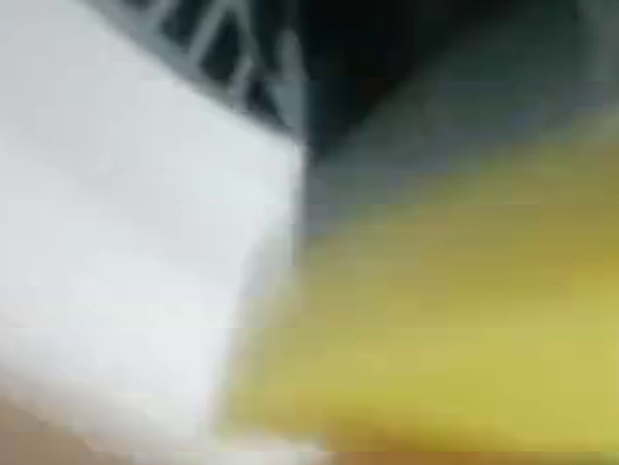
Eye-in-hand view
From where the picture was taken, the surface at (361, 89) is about 8 cm away.
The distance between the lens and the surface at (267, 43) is 8 cm.
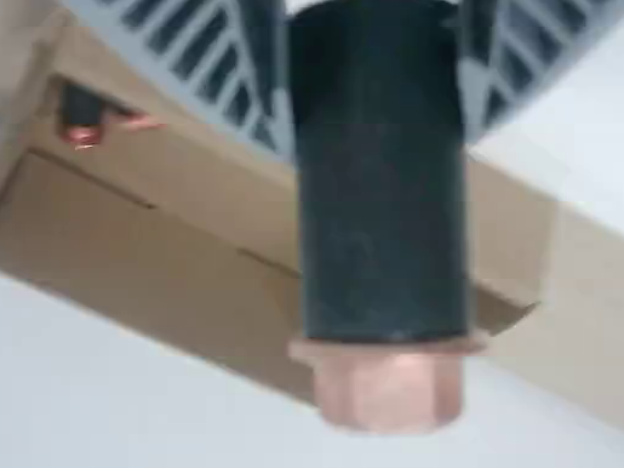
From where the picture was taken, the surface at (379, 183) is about 11 cm away.
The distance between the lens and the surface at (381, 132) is 11 cm.
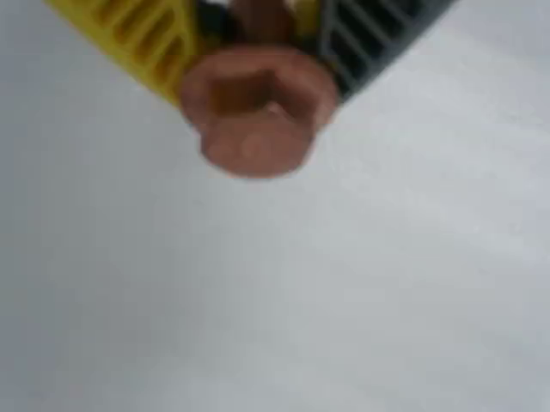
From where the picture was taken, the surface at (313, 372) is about 21 cm away.
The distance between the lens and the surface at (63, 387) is 20 cm.
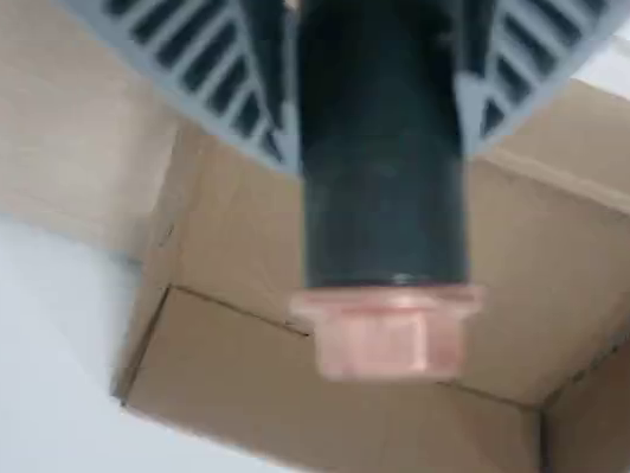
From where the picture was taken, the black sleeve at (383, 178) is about 11 cm away.
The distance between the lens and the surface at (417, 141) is 11 cm.
